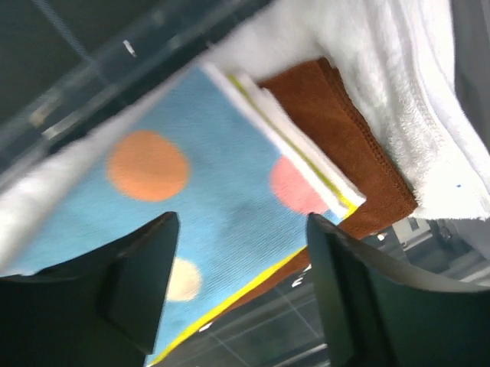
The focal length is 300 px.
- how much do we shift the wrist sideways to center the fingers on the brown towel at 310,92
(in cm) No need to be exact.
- right 4 centimetres
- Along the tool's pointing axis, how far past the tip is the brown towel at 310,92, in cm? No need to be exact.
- 7 centimetres
